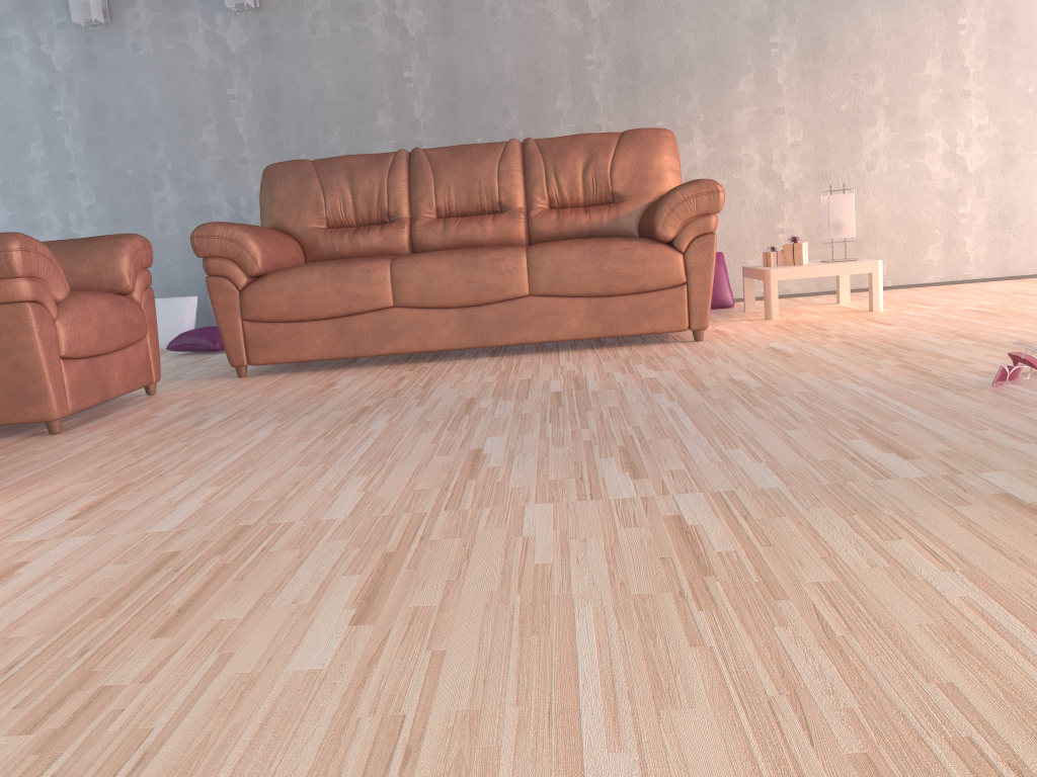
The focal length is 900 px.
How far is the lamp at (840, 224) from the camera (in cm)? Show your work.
Edge pixels: (844, 186), (847, 259)
True size ~ 35.9 cm
Size in pixels = sqrt((847 - 844)**2 + (259 - 186)**2) = 73 px
Distance from the camera = focal length * true size / size in pixels = 900 * 35.9 / 73 = 442.6 cm
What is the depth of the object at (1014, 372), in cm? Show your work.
Edge pixels: (996, 373), (1029, 376)
True size ~ 8.7 cm
Size in pixels = sqrt((1029 - 996)**2 + (376 - 373)**2) = 33 px
Distance from the camera = focal length * true size / size in pixels = 900 * 8.7 / 33 = 237.3 cm
